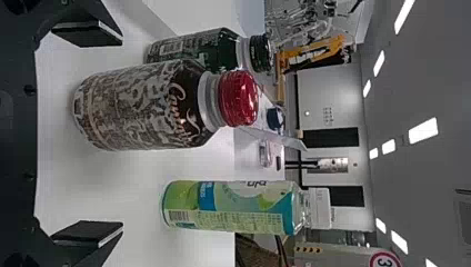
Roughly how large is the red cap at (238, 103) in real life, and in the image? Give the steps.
Actual size ≈ 3.6 cm
Opposite edges: (238, 71), (238, 125)
Size in pixels = 125 − 71 = 54 px
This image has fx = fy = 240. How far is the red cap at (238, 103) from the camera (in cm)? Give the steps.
Depth = focal length × actual size / size in pixels = 240 × 3.6 / 54 = 16.0 cm
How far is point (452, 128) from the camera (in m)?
3.158
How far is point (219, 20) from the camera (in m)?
0.471
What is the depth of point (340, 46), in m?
5.490
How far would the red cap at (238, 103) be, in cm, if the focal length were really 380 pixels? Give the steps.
Depth = focal length × actual size / size in pixels = 380 × 3.6 / 54 = 25.3 cm
